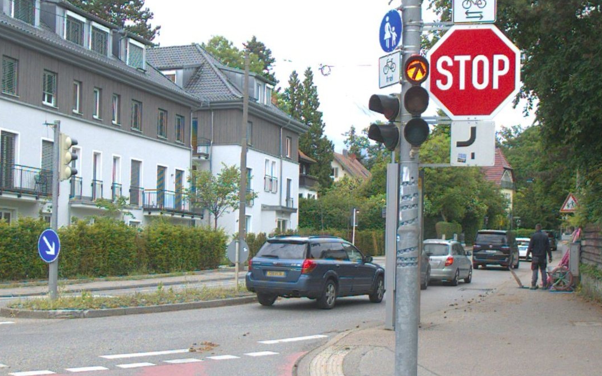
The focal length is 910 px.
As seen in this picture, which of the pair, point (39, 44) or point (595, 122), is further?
point (39, 44)

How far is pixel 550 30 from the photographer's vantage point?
18.7m

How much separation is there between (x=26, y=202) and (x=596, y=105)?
88.1 ft

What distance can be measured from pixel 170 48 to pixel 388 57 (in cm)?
6038

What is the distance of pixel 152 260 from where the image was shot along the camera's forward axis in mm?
35662

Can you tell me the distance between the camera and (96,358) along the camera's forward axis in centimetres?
1121

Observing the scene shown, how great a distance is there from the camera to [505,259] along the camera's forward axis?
44.4 metres

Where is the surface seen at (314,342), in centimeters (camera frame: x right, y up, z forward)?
(20, -222, 1367)

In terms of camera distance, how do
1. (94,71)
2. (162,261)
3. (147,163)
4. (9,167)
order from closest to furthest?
(162,261) → (9,167) → (94,71) → (147,163)

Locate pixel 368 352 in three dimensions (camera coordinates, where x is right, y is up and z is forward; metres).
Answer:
(0.92, -2.14, 12.40)

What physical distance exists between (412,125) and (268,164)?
55.8 m

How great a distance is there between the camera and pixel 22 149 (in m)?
38.6

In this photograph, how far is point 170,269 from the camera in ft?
120

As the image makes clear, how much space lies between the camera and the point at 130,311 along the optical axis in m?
17.5

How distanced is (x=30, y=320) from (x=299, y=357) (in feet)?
20.5

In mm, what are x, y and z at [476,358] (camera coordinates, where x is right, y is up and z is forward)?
(2241, -2081, 11688)

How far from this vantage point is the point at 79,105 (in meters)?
43.2

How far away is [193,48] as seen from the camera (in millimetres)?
67019

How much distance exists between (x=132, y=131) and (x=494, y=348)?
122ft

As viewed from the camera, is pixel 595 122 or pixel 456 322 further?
pixel 595 122

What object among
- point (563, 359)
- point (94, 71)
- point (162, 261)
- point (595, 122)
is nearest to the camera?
point (563, 359)

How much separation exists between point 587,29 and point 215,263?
2310 cm

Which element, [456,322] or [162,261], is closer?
[456,322]
